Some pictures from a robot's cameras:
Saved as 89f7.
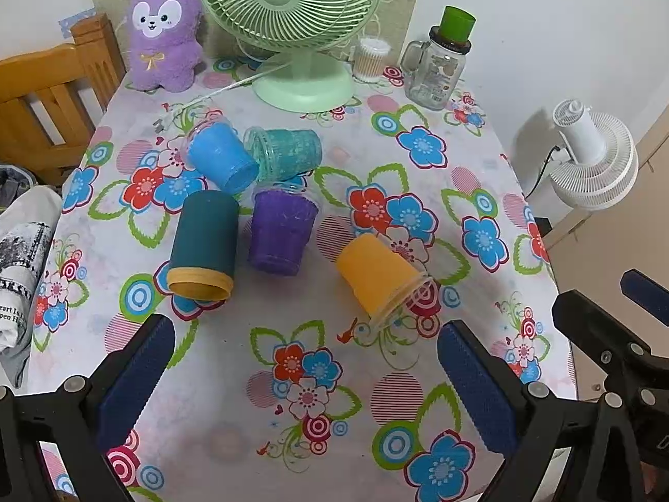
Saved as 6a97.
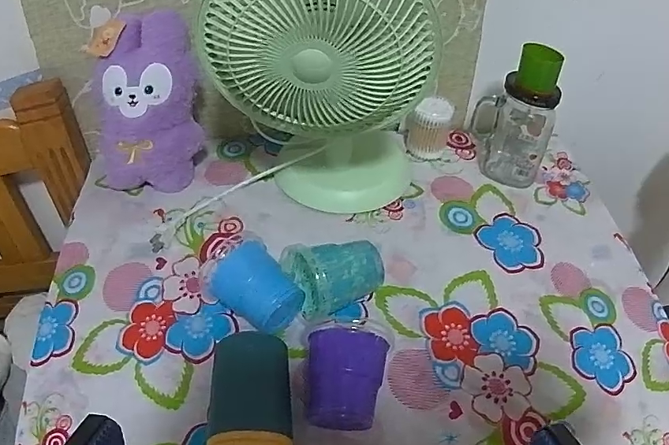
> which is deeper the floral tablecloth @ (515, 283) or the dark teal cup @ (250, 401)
floral tablecloth
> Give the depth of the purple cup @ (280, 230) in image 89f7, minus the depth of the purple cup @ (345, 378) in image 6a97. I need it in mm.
-67
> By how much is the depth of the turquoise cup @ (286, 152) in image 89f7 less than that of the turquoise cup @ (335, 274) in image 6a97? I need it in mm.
79
